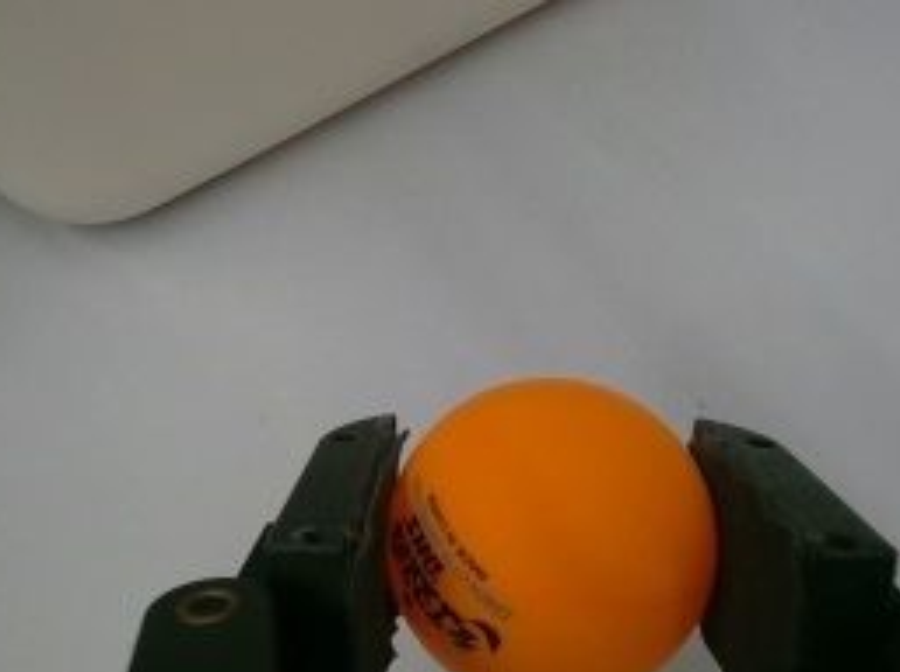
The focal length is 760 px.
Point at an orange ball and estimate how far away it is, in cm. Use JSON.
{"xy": [555, 523], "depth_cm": 7.5}
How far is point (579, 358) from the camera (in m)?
0.185
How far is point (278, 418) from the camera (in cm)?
18.5
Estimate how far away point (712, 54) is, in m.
0.227
